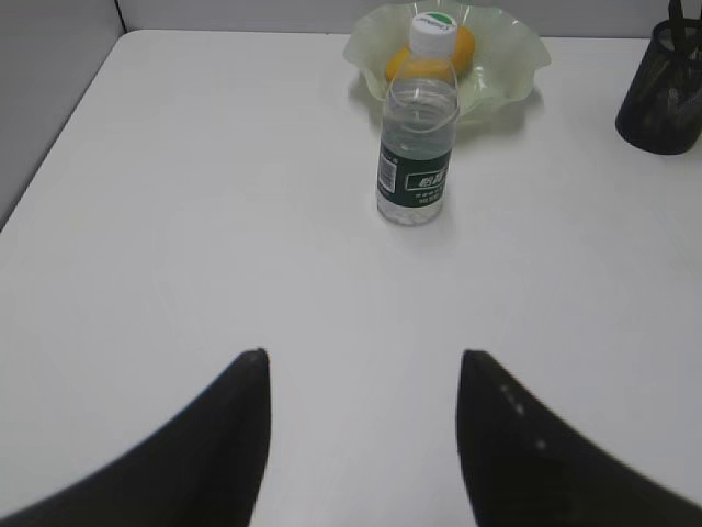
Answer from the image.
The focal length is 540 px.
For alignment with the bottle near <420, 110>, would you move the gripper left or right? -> right
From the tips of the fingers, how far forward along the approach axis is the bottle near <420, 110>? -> 0.305 meters
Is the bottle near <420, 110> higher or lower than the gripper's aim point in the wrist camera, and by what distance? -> 0.025 meters up
